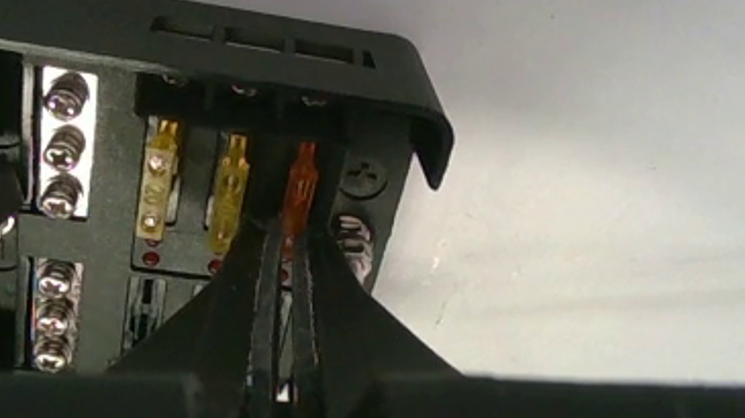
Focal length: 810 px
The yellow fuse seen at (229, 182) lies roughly 0.6 inches from the fingertips.
